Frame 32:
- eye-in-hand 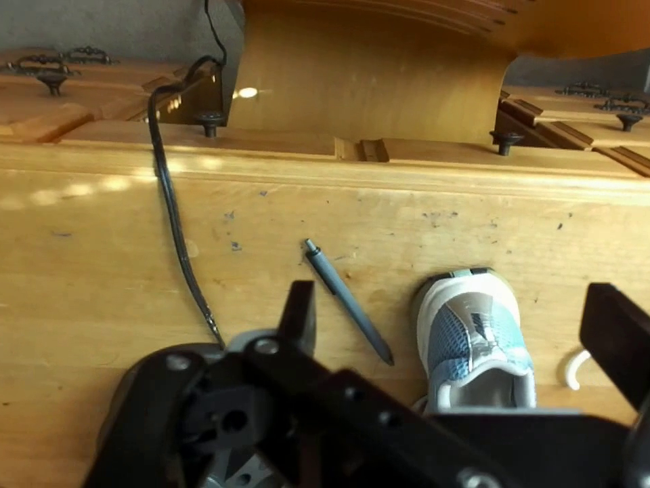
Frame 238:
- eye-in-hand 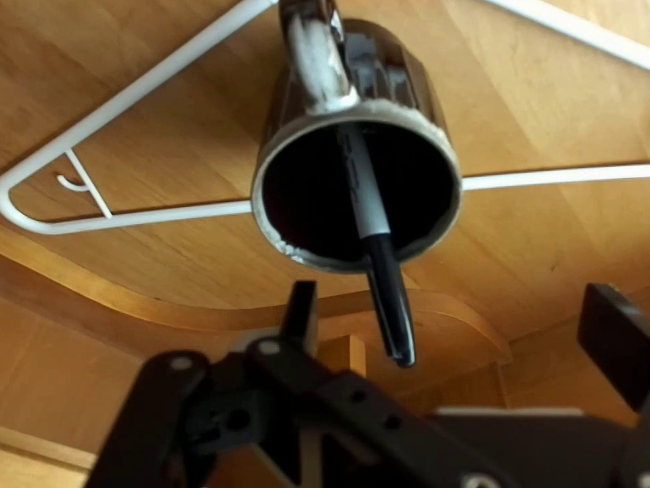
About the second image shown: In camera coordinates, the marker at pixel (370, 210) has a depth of 7.0 in.
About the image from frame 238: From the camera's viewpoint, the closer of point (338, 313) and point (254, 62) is point (254, 62).
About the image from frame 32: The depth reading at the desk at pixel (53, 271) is 15.8 in.
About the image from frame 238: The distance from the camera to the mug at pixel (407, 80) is 6.7 in.
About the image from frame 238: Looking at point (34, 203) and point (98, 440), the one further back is point (98, 440).
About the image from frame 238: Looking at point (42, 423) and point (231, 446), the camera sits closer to point (231, 446).
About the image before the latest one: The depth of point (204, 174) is 14.5 in.
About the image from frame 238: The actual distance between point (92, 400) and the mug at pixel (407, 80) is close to 11.7 in.
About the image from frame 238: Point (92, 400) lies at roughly 13.4 in from the camera.
